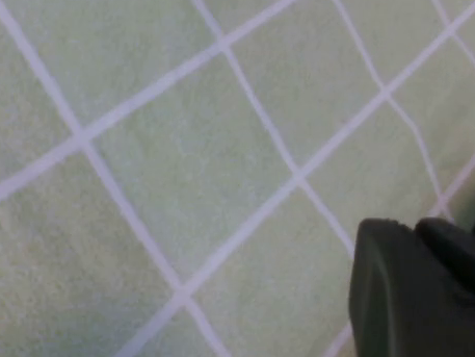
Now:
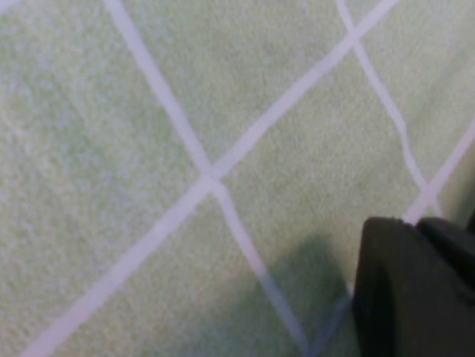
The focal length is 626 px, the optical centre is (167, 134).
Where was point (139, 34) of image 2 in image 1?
[125, 189]
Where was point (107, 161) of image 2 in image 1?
[100, 286]
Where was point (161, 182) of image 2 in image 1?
[143, 300]
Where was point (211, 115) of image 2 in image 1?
[183, 245]
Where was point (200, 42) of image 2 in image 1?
[173, 190]
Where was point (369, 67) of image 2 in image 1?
[320, 197]
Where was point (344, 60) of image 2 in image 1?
[297, 194]
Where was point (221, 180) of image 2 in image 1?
[192, 296]
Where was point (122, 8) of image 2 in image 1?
[112, 171]
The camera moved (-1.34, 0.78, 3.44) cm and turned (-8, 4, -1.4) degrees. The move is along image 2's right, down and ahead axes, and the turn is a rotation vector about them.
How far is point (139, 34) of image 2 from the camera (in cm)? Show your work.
Same point in image 1: (125, 189)
Lens distortion: small
With the camera's turn undone = (125, 189) rotated by (8, -4, 1.4) degrees = (81, 100)
Shift in y = 100 - 34 = 66 px
Pixels from centre = 100 - 134 = -34 px
Depth = (focal length * move down - pixels from centre * move ahead) / shift = (626 * 0.78 - (-34) * 3.44) / 66 = (488.28 - (-116.96)) / 66 = 605.24 / 66 = 9.2 cm
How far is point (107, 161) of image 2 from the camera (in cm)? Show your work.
Same point in image 1: (100, 286)
Lens distortion: small
With the camera's turn undone = (100, 286) rotated by (8, -4, 1.4) degrees = (55, 195)
Shift in x = 55 - 107 = -52 px
Pixels from centre = 55 - 167 = -112 px
Depth = (focal length * move right - pixels from centre * move ahead) / shift = (626 * (-1.34) - (-112) * 3.44) / (-52) = (-838.84 - (-385.28)) / (-52) = -453.56 / (-52) = 8.7 cm
